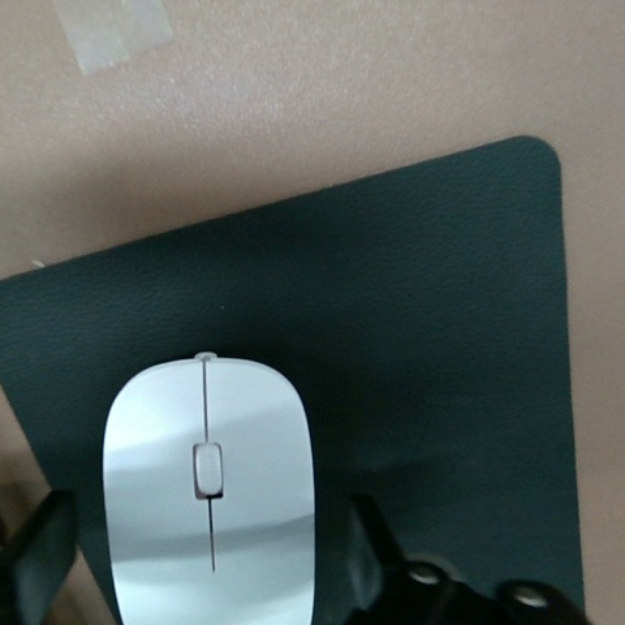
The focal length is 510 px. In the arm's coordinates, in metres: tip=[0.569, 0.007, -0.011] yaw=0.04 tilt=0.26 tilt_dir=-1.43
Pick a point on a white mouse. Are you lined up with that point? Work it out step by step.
White mouse: at (208, 481)
Going straight down, the gripper lands at: (211, 508)
Gap right in the image: about 0.000 m
Gap up in the image: about 0.025 m
Image right, in the arm's axes = (cos(yaw), sin(yaw)) = (cos(0.04), sin(0.04)) = (0.999, 0.040)
Image up, in the arm's axes = (-sin(yaw), cos(yaw)) = (-0.040, 0.999)
Move = gap right * image right + gap up * image up = 0.000 * (0.999, 0.040) + 0.025 * (-0.040, 0.999) = (-0.001, 0.025) m
Target = tip + move = (0.569, 0.007) + (-0.001, 0.025) = (0.568, 0.032) m
Distance to move = sqrt((-0.001)^2 + 0.025^2) = 0.025 m
Lined up (within 0.02 m)? 0.025 >= 0.02, so no
